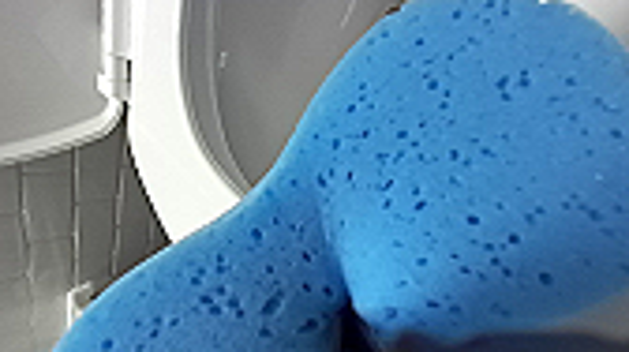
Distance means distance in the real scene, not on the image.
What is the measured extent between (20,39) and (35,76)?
0.099 feet

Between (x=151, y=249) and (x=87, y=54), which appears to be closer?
(x=87, y=54)

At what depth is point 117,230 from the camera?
747mm

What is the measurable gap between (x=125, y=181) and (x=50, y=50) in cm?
46.2

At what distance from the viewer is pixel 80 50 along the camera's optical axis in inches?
11.32

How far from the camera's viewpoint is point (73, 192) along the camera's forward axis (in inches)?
24.96

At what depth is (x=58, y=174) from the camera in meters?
0.595

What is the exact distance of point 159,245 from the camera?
2.807 feet

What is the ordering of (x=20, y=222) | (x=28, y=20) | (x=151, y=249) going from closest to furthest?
(x=28, y=20) → (x=20, y=222) → (x=151, y=249)

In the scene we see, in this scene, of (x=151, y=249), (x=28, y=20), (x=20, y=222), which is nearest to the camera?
(x=28, y=20)

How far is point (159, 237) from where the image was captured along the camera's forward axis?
841mm

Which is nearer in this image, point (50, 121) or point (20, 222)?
point (50, 121)

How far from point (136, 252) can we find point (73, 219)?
0.194m

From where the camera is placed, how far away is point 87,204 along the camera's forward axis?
2.183 feet

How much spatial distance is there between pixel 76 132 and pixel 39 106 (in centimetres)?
3.5

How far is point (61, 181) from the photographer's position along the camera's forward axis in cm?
60.8

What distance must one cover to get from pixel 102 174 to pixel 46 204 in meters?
0.107

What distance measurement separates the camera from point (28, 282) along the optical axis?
670mm

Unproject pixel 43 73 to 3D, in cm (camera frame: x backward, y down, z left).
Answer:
(-28.2, -9.2, 22.8)

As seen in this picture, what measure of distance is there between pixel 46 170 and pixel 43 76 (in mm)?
384

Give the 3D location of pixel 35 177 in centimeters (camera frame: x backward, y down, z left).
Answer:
(-57.5, -0.2, 47.9)

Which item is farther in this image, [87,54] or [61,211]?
[61,211]

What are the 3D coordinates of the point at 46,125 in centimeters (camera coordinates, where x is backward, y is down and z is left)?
(-29.9, -4.9, 23.8)
